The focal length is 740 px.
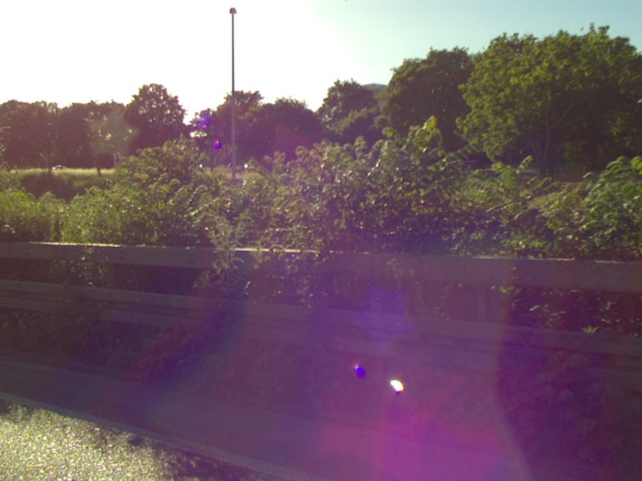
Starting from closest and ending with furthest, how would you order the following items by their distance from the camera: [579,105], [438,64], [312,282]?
[312,282]
[579,105]
[438,64]

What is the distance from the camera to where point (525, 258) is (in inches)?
195

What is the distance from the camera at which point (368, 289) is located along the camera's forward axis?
622 cm

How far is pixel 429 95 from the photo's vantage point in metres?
75.1

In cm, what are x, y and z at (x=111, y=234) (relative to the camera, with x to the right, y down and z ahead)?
(-237, -7, 814)

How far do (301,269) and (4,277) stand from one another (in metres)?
4.61

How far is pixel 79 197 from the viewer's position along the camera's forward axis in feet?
27.4

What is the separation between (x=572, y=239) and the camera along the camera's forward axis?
5.15 m

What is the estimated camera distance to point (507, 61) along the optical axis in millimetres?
53286

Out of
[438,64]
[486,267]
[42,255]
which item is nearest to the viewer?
[486,267]

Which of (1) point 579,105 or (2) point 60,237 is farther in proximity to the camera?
(1) point 579,105

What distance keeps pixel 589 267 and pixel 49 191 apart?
725cm

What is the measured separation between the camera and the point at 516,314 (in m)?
5.83

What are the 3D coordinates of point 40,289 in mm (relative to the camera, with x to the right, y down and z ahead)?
(-2983, 503, 7619)

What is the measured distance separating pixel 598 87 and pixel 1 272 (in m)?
44.2

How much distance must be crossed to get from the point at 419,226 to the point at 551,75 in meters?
48.1

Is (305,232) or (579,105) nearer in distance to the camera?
(305,232)

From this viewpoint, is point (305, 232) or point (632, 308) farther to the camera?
point (305, 232)

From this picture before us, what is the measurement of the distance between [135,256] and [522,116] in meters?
49.3

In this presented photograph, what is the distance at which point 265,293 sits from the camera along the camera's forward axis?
6.23 meters

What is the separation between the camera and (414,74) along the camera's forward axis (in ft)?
251

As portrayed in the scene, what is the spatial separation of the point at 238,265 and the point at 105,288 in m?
1.87

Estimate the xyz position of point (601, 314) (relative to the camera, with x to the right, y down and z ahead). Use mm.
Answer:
(1954, 494, 5409)
